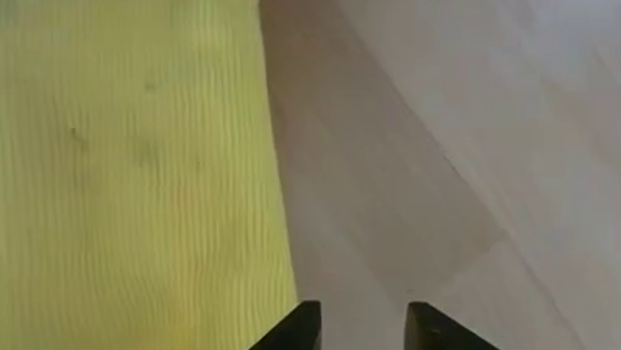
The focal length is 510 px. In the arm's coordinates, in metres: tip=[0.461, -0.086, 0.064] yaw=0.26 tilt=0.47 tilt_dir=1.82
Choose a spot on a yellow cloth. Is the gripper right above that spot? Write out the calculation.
Yellow cloth: pixel (42, 114)
Where the gripper would land: (348, 318)
Error right in the image ≈ -0.081 m
Error up in the image ≈ 0.053 m
Image right, in the arm's axes = (cos(yaw), sin(yaw)) = (cos(0.26), sin(0.26)) = (0.966, 0.257)
Image up, in the arm's axes = (-sin(yaw), cos(yaw)) = (-0.257, 0.966)
Move = error right · image right + error up · image up = -0.081 · (0.966, 0.257) + 0.053 · (-0.257, 0.966) = (-0.092, 0.030) m
Goal = tip + move = (0.461, -0.086) + (-0.092, 0.030) = (0.369, -0.056) m
Length of the move = √((-0.092)² + 0.030²) = 0.097 m
Lined up (within 0.02 m)? 0.097 ≥ 0.02, so no
